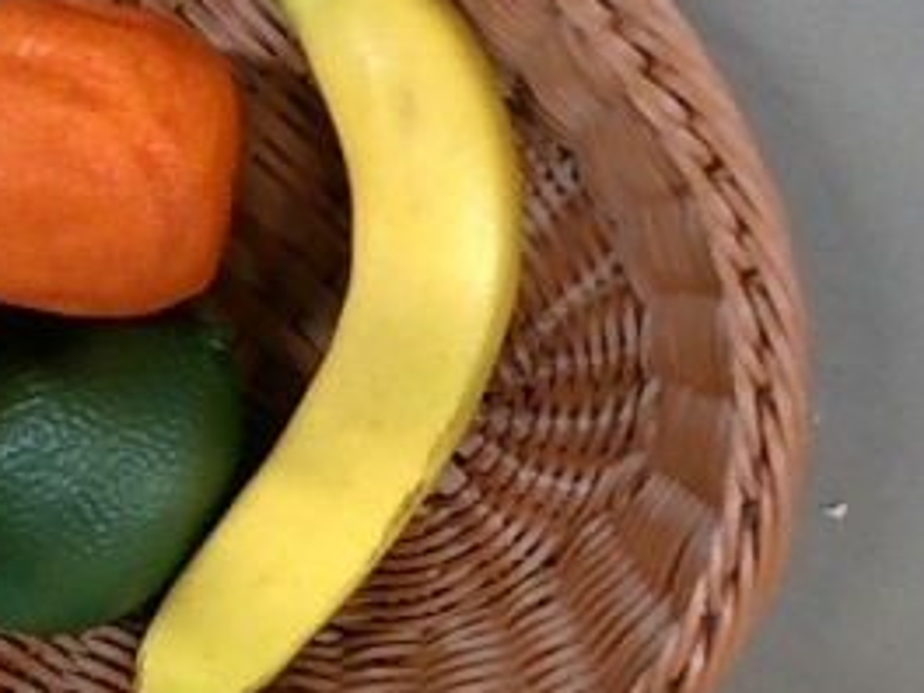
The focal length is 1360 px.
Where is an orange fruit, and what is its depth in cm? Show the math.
Location: (64, 124)
Opposite edges: (44, 311), (86, 2)
Apparent span = √((86 - 44)² + (311 - 2)²) = 312 px
Physical span ≈ 6.4 cm
Distance from the camera = focal length × physical span / apparent span = 1360 × 6.4 / 312 = 27.9 cm
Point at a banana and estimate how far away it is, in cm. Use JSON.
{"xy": [397, 64], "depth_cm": 28.5}
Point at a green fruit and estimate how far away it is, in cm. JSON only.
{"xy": [78, 467], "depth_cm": 29.4}
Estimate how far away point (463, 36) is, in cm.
28.8
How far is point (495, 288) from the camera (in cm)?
29.2
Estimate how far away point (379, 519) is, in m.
0.30
